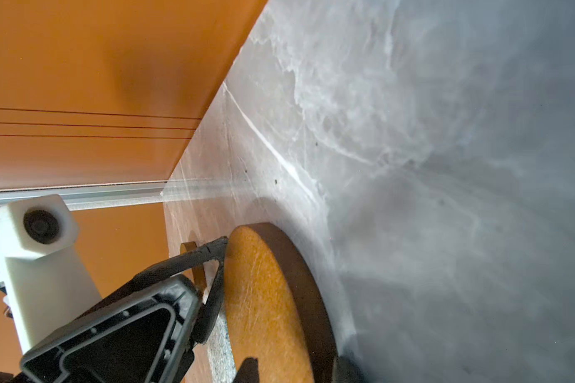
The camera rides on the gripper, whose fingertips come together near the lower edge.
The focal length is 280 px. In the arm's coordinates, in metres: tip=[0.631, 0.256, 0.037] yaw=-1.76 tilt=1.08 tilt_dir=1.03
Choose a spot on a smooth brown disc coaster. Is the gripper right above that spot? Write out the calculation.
Smooth brown disc coaster: at (268, 315)
Where the gripper would land: (307, 367)
Gap right in the picture ≈ -0.030 m
Gap up in the picture ≈ 0.004 m
Picture right, in the arm's axes = (cos(yaw), sin(yaw)) = (cos(-1.76), sin(-1.76)) = (-0.188, -0.982)
Picture up, in the arm's axes = (-sin(yaw), cos(yaw)) = (0.982, -0.188)
Move = gap right × picture right + gap up × picture up = -0.030 × (-0.188, -0.982) + 0.004 × (0.982, -0.188) = (0.010, 0.029) m
New position = tip + move = (0.631, 0.256) + (0.010, 0.029) = (0.641, 0.285) m
Distance to move = √(0.010² + 0.029²) = 0.031 m
Lined up (within 0.02 m)? 0.031 ≥ 0.02, so no
